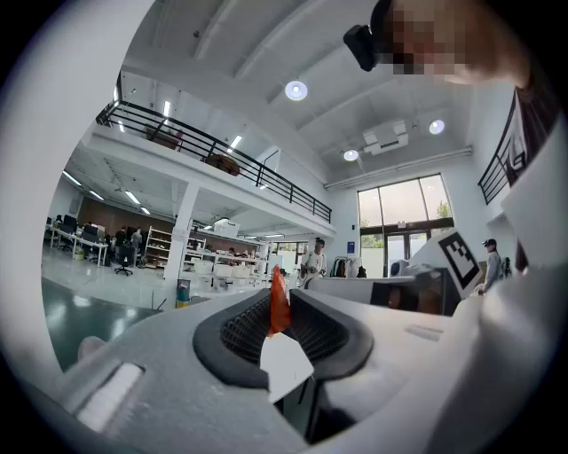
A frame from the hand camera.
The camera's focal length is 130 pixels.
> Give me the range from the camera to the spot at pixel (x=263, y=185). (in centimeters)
Estimated at 362.1 cm.
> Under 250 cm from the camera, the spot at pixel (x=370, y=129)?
no
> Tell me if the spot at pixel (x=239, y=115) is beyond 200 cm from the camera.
yes
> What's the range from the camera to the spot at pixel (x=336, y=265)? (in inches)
The camera is 194.9 in from the spot at pixel (x=336, y=265).
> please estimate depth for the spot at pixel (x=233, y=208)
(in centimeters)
Roughly 409.9 cm.
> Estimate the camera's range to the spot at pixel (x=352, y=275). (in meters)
Close to 4.480 m.
